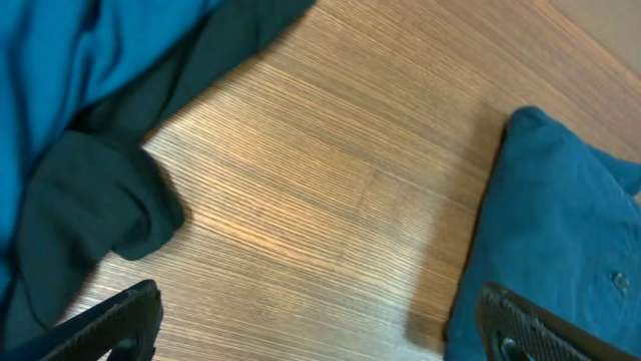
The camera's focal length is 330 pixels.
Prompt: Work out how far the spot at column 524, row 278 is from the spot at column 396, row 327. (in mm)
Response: 114 mm

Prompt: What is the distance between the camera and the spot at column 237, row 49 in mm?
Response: 235 mm

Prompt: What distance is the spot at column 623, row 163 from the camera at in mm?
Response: 361 mm

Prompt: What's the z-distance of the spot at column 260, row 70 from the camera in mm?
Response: 258 mm

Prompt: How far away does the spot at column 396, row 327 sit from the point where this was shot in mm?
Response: 280 mm

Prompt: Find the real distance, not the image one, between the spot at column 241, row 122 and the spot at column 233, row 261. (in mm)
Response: 104 mm

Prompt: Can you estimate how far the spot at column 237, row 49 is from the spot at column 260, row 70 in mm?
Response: 28 mm

